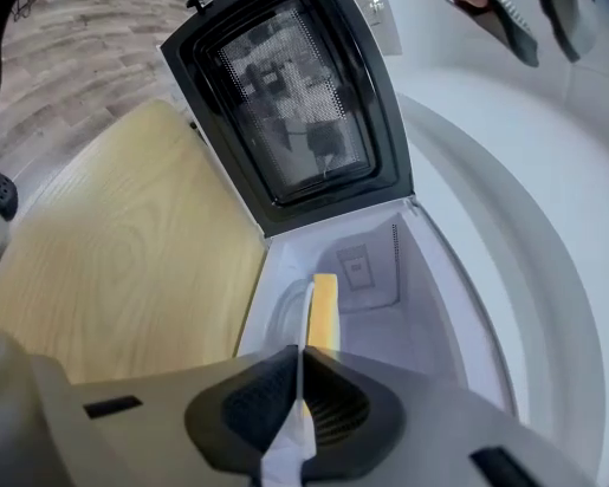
camera depth of the point at 298,286 ... 281 mm
proximity winner the point at 374,324 vs the point at 279,195 ... the point at 279,195
camera range to the point at 159,132 ... 162 mm
the point at 387,236 distance to camera ... 266 mm
